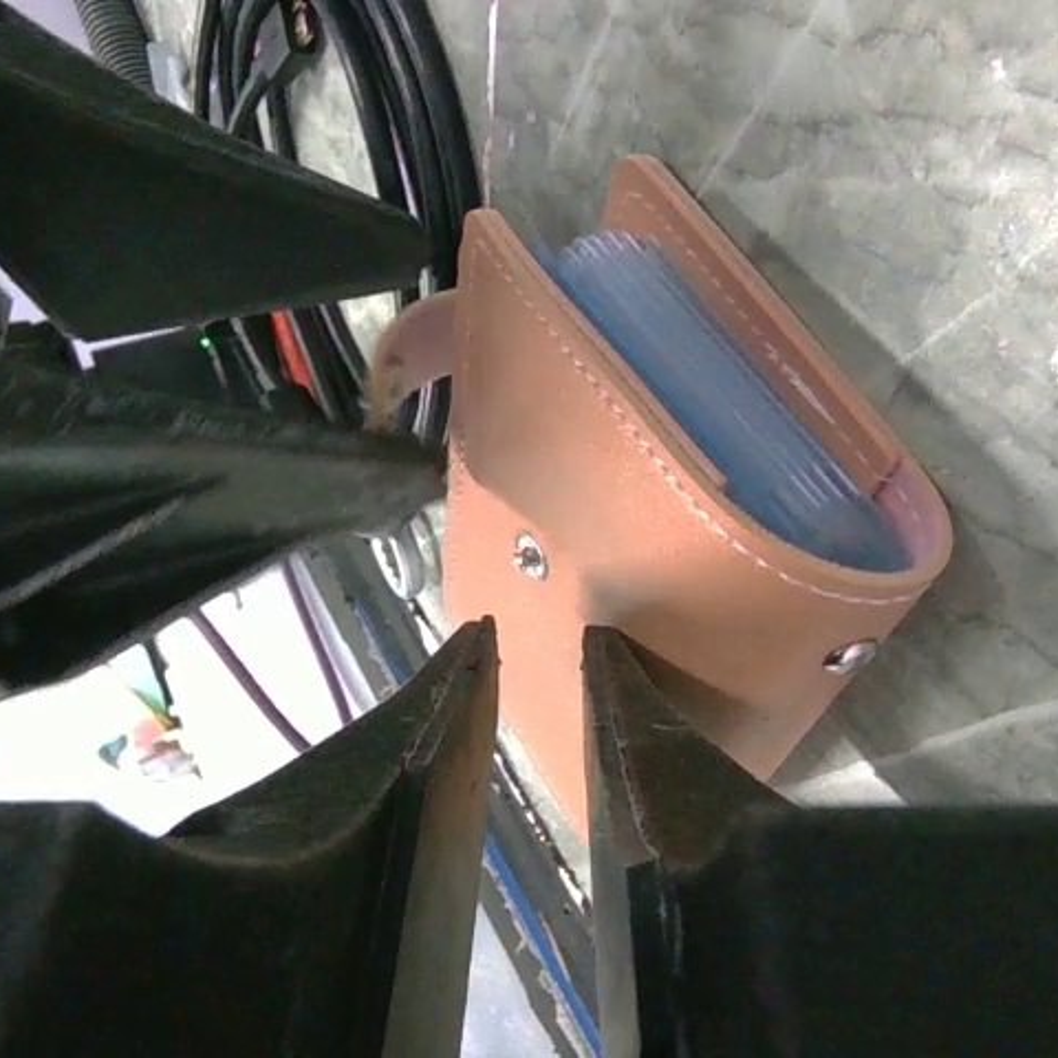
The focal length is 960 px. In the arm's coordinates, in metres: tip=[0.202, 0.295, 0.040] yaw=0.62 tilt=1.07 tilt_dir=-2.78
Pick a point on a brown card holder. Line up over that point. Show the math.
Brown card holder: pixel (600, 534)
Spot straight below the gripper: (693, 584)
Error right in the picture ~ 0.007 m, after correcting for the viewing angle (in raw pixels, the point is left of the landing spot)
Error up in the picture ~ 0.024 m
Picture right, in the arm's axes = (cos(yaw), sin(yaw)) = (cos(0.62), sin(0.62)) = (0.814, 0.581)
Picture up, in the arm's axes = (-sin(yaw), cos(yaw)) = (-0.581, 0.814)
Move = error right * picture right + error up * picture up = 0.007 * (0.814, 0.581) + 0.024 * (-0.581, 0.814) = (-0.008, 0.024) m
Goal = tip + move = (0.202, 0.295) + (-0.008, 0.024) = (0.194, 0.319) m
Length of the move = sqrt((-0.008)**2 + 0.024**2) = 0.025 m
Lined up before the move (within 0.02 m)? 0.025 >= 0.02, so no
